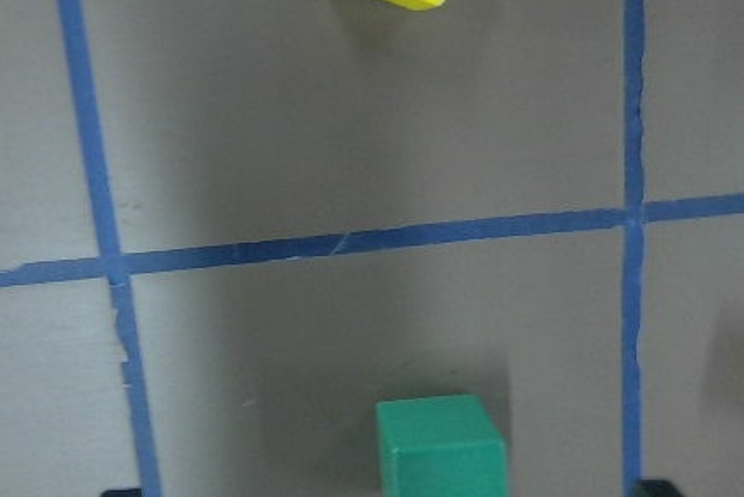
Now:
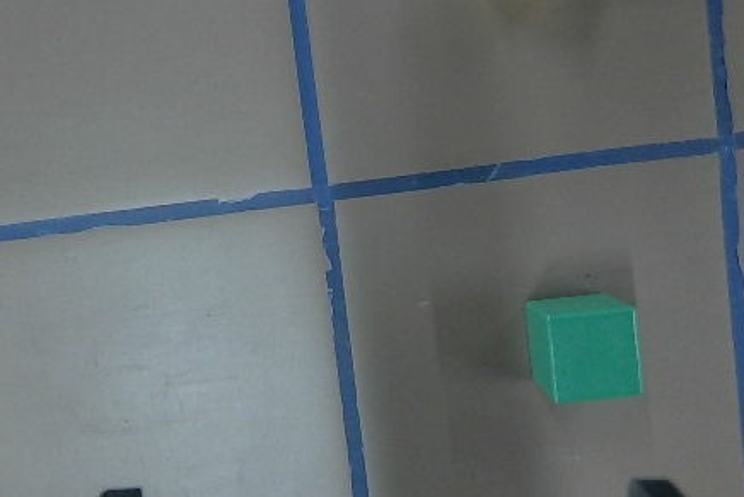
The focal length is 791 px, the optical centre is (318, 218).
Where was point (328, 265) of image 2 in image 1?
[124, 356]
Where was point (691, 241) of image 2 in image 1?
[581, 333]
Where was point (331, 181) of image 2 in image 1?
[126, 250]
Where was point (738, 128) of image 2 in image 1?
[649, 198]
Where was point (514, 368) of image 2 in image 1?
[357, 480]
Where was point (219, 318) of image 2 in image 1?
out of view
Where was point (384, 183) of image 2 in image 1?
[197, 254]
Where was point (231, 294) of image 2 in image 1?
out of view
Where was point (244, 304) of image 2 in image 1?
[12, 403]
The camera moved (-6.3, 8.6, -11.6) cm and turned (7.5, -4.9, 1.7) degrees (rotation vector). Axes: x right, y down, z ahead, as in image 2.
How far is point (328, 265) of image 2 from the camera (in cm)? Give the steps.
Same point in image 1: (124, 356)
Lens distortion: small
Without the rotation = (124, 356) rotated by (-7.5, 4.9, -1.7) degrees = (195, 467)
Shift in y = 467 - 265 = 202 px
Pixels from centre = 467 - 218 = 249 px
Depth = (focal length * move down - pixels from centre * move ahead) / shift = (791 * 8.6 - 249 * (-11.6)) / 202 = (6802.6 - (-2888.4)) / 202 = 9691 / 202 = 48.0 cm
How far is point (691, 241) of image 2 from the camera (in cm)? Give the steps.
Same point in image 1: (581, 333)
Lens distortion: small
Without the rotation = (581, 333) rotated by (-7.5, 4.9, -1.7) degrees = (672, 438)
Shift in y = 438 - 241 = 197 px
Pixels from centre = 438 - 218 = 220 px
Depth = (focal length * move down - pixels from centre * move ahead) / shift = (791 * 8.6 - 220 * (-11.6)) / 197 = (6802.6 - (-2552)) / 197 = 9354.6 / 197 = 47.5 cm
